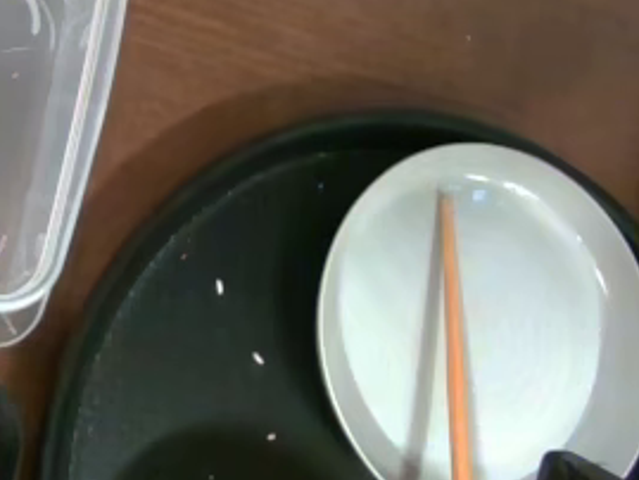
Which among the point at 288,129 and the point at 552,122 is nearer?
the point at 288,129

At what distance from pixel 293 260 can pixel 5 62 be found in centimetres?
16.3

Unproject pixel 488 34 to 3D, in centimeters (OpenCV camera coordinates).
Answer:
(9.2, -11.6, 46.1)

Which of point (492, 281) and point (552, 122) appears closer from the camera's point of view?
point (492, 281)

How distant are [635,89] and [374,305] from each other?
0.23m

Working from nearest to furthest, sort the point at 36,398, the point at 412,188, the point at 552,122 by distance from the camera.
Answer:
1. the point at 36,398
2. the point at 412,188
3. the point at 552,122

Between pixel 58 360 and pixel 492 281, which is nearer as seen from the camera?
pixel 58 360

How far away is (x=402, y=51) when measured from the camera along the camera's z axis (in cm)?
43.3

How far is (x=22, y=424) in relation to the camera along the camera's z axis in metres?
0.31

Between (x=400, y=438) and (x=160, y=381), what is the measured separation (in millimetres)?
120

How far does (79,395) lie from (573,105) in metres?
0.33

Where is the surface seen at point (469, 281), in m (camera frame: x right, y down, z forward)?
(0.073, 0.021, 0.414)

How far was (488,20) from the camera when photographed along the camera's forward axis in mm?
463

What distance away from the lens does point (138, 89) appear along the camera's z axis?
0.36m

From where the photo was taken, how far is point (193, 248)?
35.3 centimetres

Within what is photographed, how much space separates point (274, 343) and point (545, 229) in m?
0.17

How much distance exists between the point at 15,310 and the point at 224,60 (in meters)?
0.16

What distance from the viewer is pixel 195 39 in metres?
0.38

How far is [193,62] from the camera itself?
0.38m

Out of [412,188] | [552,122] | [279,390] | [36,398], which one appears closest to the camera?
[36,398]

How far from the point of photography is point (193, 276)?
351mm

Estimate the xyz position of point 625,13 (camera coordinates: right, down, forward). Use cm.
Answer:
(18.2, -13.8, 51.1)

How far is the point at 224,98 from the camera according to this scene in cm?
38.0
